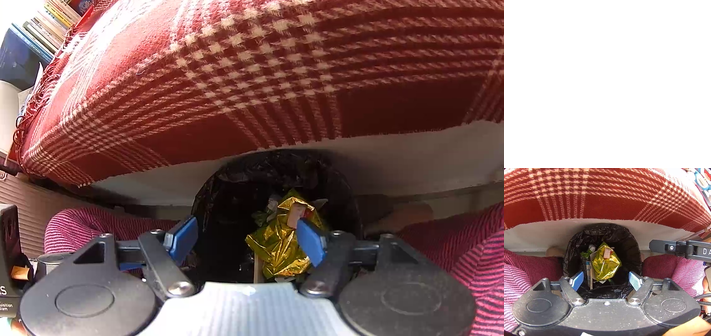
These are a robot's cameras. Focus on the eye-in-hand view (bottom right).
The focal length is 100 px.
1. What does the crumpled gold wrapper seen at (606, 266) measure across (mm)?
110 mm.
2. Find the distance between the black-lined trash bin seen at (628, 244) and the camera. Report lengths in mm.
384 mm.
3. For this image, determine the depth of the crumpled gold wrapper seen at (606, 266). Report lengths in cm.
39.4 cm.
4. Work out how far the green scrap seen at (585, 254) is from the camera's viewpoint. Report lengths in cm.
42.6 cm.
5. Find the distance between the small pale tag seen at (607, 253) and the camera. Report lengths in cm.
40.0 cm.
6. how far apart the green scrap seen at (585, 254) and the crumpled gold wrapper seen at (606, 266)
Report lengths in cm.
10.9 cm.
